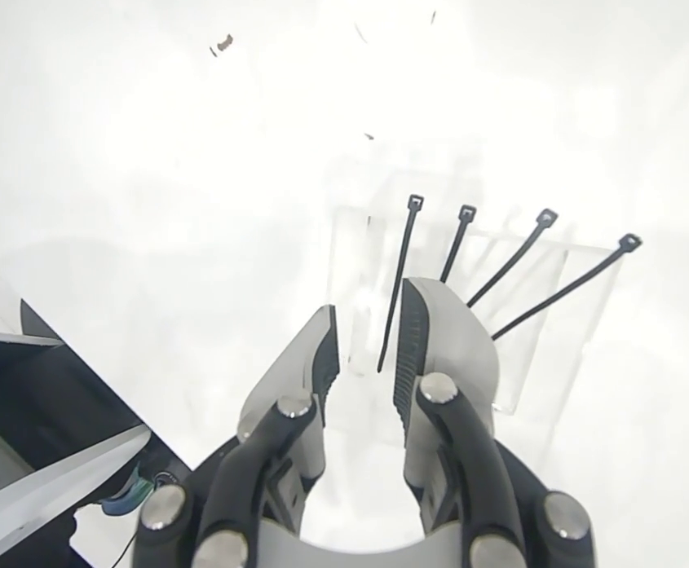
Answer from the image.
camera to the spot at pixel (670, 545) longer than camera to the spot at pixel (620, 99)? Answer in JSON.

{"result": true}

What is the Euclidean distance between the spot at pixel (546, 271) and the spot at pixel (620, 99)? Report lengths in cm. Answer in JSON.

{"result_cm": 6.6}

I'm checking: the spot at pixel (546, 271) further than 8 cm from the camera? Answer in JSON.

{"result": true}

